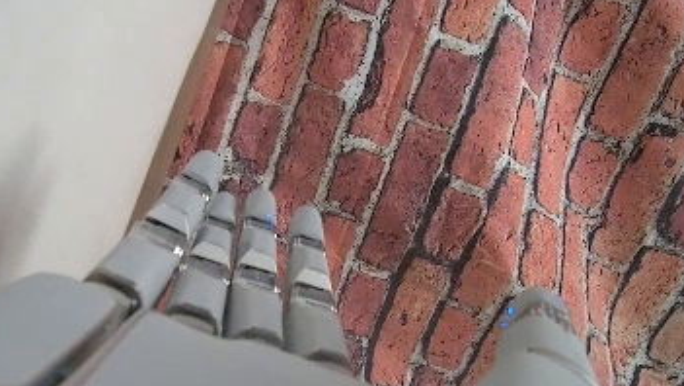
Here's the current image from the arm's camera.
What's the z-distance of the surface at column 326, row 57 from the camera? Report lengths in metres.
0.572 metres
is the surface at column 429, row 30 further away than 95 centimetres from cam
No
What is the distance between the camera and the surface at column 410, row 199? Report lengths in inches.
22.9 inches
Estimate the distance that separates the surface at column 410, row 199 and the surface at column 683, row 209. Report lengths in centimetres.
38.4 centimetres
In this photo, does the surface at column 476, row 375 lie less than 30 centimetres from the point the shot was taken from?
No
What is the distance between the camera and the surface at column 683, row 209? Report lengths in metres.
0.649 metres
